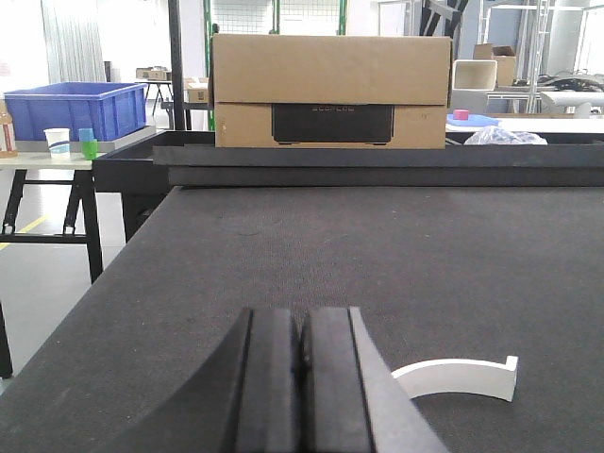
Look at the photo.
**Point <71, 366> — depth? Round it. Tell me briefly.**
The range from the camera to point <71, 366> is 15 in.

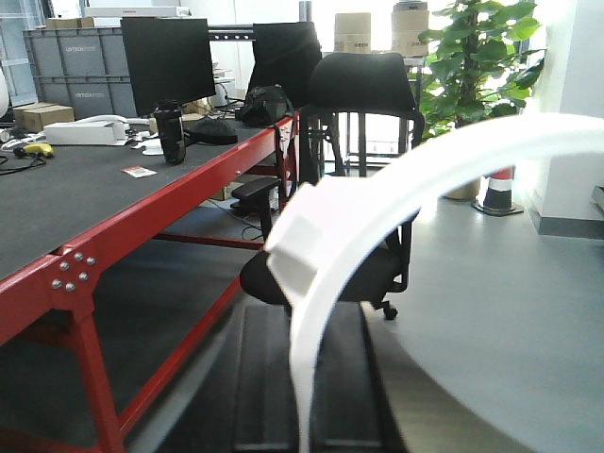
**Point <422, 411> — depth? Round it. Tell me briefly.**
The range from the camera to point <422, 411> is 3 in.

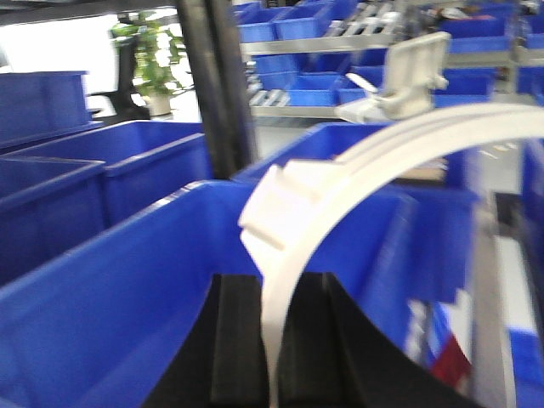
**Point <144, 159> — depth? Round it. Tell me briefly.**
The range from the camera to point <144, 159> is 33 in.

